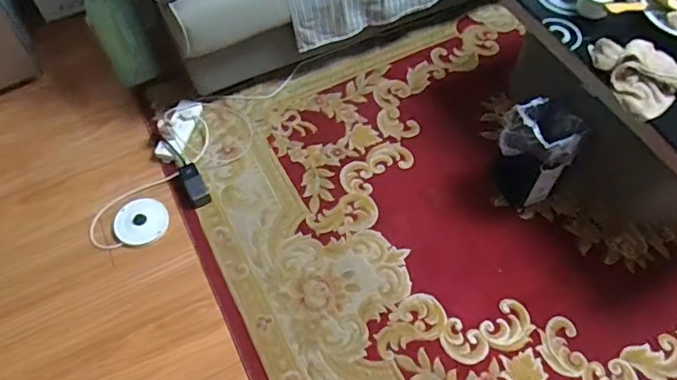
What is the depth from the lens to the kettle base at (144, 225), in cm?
150.2
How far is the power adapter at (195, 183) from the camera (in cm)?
153.2
